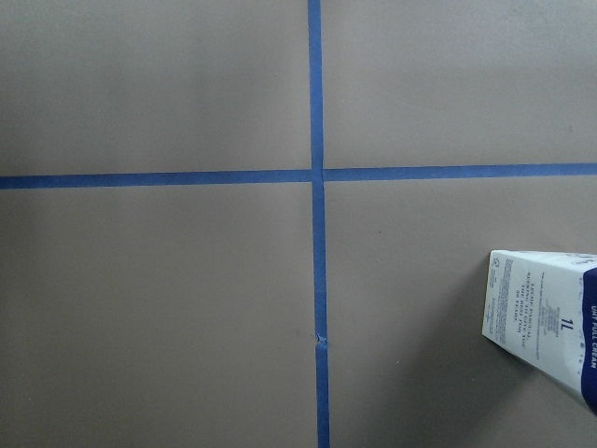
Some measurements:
<question>How far off is the spot at pixel (316, 106) from the spot at pixel (159, 357)?
A) 52 mm B) 24 mm C) 237 mm D) 111 mm</question>
<answer>C</answer>
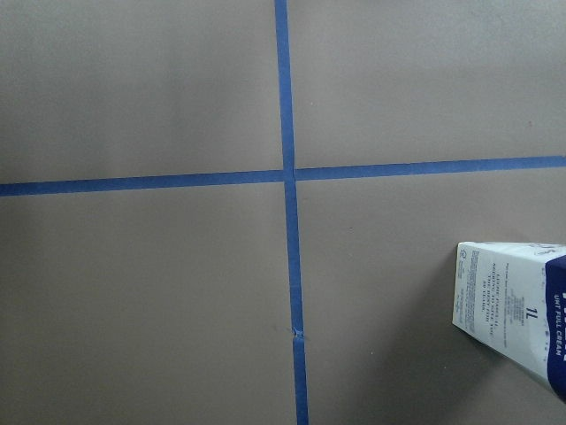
<question>How far off is the spot at pixel (189, 359) from the spot at pixel (501, 364)?
A) 536 mm B) 266 mm</question>
<answer>B</answer>
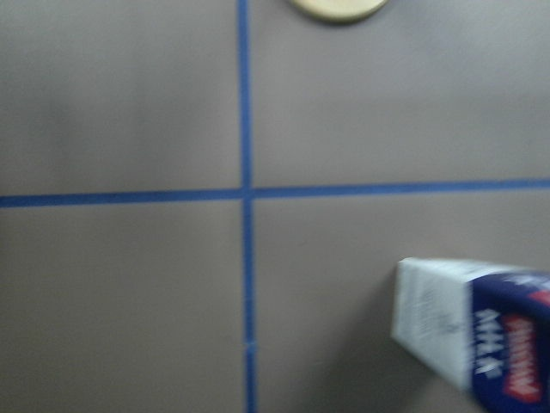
<question>How far off is the spot at pixel (136, 135) from the spot at pixel (433, 329)?
A) 309 mm B) 141 mm</question>
<answer>A</answer>
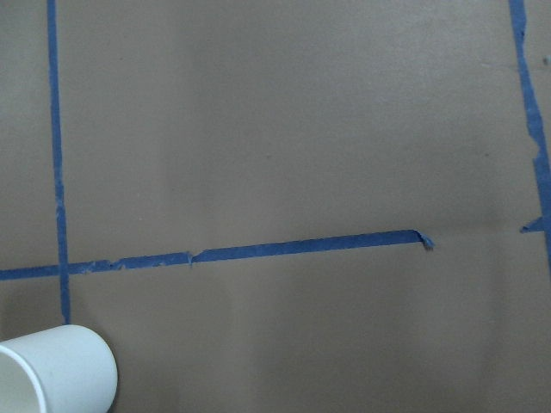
<question>How far off is the spot at pixel (5, 259) from the spot at pixel (352, 89)?
A) 1857 mm B) 353 mm C) 1067 mm D) 614 mm</question>
<answer>B</answer>
